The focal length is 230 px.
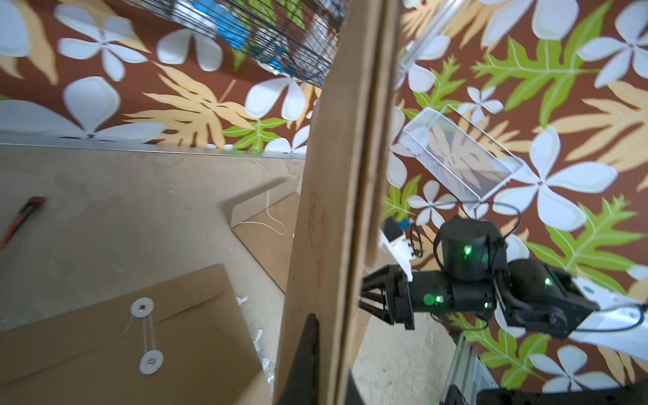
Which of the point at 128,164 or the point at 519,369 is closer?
the point at 128,164

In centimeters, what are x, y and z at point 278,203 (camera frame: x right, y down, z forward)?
(-11.1, 0.9, 58.0)

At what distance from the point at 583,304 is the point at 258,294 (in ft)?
1.451

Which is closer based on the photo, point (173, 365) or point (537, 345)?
point (173, 365)

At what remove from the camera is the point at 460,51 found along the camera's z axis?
66.4cm

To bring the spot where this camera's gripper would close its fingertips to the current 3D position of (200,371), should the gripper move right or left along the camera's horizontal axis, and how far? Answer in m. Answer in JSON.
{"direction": "left", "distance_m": 0.160}

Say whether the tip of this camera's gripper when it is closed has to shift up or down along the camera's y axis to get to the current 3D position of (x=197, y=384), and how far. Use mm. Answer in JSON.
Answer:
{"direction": "down", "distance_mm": 171}

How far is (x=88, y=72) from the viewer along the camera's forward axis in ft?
1.141

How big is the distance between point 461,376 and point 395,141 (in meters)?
0.673

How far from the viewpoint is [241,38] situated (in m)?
0.292

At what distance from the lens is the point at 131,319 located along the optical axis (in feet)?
0.944

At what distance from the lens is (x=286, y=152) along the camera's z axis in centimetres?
79.4

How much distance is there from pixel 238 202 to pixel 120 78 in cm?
27.7

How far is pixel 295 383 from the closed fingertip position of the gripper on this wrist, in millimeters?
34

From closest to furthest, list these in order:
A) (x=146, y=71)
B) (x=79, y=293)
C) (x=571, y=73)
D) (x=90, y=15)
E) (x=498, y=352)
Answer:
(x=79, y=293), (x=90, y=15), (x=146, y=71), (x=571, y=73), (x=498, y=352)

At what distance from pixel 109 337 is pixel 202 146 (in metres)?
0.415

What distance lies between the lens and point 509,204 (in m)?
0.615

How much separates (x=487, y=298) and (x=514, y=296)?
0.029m

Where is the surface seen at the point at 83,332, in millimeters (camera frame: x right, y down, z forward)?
(-272, 143, 258)

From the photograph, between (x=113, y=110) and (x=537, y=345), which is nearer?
(x=113, y=110)

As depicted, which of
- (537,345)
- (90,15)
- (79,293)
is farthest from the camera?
(537,345)

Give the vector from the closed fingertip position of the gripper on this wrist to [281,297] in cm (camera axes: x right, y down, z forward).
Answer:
(-7.7, 12.4, 33.4)

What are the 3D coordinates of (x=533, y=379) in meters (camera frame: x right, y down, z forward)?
(0.572, 0.457, 0.613)

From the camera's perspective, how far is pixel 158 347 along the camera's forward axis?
0.288 m

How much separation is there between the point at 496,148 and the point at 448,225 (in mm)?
459

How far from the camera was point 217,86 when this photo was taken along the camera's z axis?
47.8 centimetres

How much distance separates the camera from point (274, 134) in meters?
0.686
